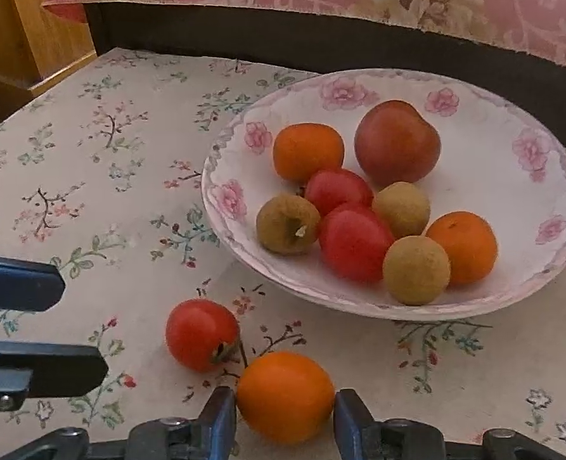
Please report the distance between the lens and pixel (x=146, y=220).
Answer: 25.2 cm
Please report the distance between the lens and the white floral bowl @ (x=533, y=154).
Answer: 22.6 cm
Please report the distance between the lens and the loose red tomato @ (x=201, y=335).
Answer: 17.2 cm
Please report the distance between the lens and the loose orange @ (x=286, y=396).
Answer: 13.1 cm
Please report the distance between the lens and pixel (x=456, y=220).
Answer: 18.4 cm
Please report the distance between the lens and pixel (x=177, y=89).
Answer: 36.0 cm
